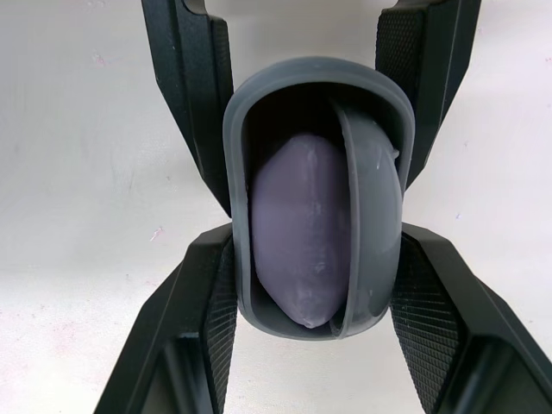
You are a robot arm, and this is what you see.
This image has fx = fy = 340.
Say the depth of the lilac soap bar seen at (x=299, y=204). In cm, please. 6.7
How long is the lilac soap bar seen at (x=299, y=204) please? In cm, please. 4.1
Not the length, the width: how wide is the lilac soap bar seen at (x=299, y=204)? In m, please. 0.021
